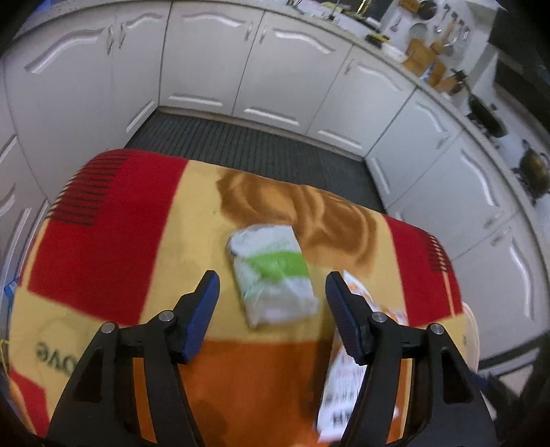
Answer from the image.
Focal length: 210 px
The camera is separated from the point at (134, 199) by 16.6 cm.
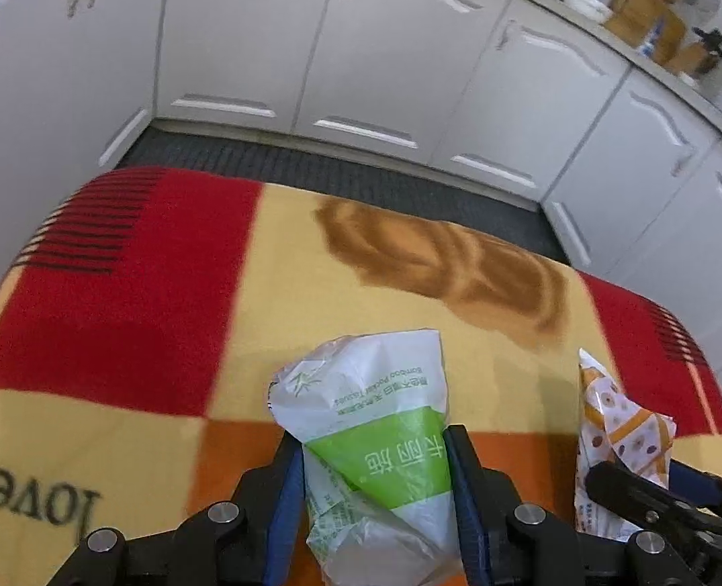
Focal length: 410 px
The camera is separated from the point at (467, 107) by 115.5 cm.
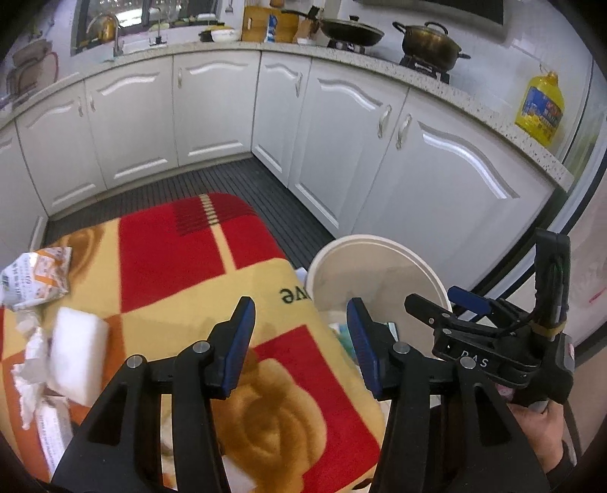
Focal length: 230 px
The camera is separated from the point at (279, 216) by 107.1 cm.
